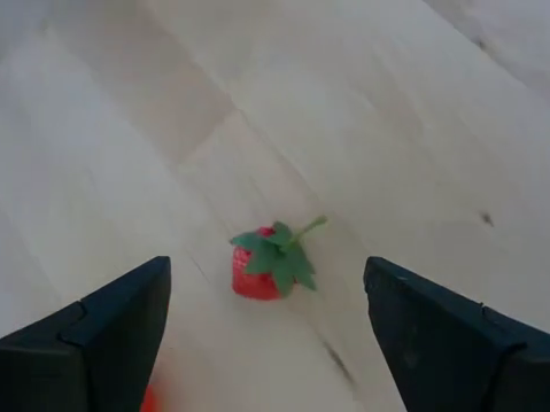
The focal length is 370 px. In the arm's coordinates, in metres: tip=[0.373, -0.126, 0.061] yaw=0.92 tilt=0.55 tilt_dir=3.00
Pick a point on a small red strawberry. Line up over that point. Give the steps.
Small red strawberry: pixel (272, 266)
Spot straight below the gripper: (296, 267)
Error right in the picture ~ -0.009 m
Error up in the picture ~ 0.001 m
Picture right, in the arm's axes = (cos(yaw), sin(yaw)) = (cos(0.92), sin(0.92)) = (0.606, 0.796)
Picture up, in the arm's axes = (-sin(yaw), cos(yaw)) = (-0.796, 0.606)
Move = error right * picture right + error up * picture up = -0.009 * (0.606, 0.796) + 0.001 * (-0.796, 0.606) = (-0.006, -0.007) m
Target = tip + move = (0.373, -0.126) + (-0.006, -0.007) = (0.367, -0.133) m
Length of the move = sqrt((-0.006)**2 + (-0.007)**2) = 0.009 m
Lined up before moving (within 0.02 m)? 0.009 < 0.02, so yes
